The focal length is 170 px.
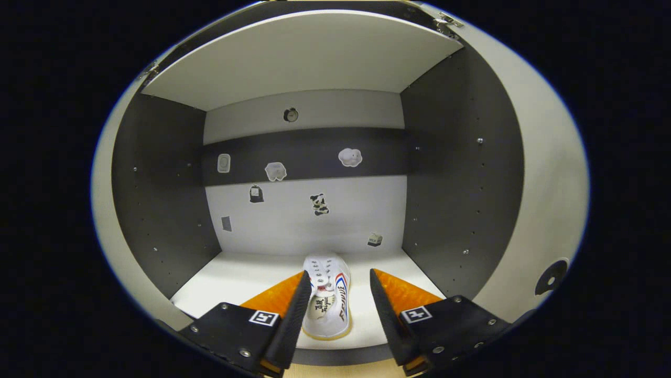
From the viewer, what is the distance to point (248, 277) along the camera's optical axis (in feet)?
0.893

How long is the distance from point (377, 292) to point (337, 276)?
0.488 feet

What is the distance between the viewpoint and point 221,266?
0.951ft

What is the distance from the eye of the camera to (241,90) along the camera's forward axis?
0.807 feet

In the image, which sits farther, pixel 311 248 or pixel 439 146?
pixel 311 248

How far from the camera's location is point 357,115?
32.0 centimetres

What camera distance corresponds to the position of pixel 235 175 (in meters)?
0.329

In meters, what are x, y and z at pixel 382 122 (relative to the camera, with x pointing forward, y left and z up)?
(0.325, -0.100, 0.174)

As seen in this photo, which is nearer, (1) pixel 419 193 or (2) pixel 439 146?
(2) pixel 439 146

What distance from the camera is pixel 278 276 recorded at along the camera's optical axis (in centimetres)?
28.9

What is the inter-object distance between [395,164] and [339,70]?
0.249 m

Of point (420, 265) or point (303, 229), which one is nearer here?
point (420, 265)

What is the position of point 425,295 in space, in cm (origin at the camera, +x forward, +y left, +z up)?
(7.9, -5.9, -7.6)

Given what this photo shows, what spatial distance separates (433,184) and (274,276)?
1.187 ft

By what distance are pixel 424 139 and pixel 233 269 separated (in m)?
0.497

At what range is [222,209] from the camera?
1.119 feet

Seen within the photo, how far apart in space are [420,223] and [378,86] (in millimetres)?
344

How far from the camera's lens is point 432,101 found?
20.0cm

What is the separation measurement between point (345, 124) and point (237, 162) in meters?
0.256

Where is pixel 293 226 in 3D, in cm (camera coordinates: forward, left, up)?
(36.1, 9.6, -8.3)

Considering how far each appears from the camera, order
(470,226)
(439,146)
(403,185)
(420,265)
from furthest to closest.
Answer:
(403,185), (420,265), (439,146), (470,226)

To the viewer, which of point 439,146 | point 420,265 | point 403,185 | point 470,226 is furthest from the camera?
point 403,185

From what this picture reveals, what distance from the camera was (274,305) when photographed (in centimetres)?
8.1
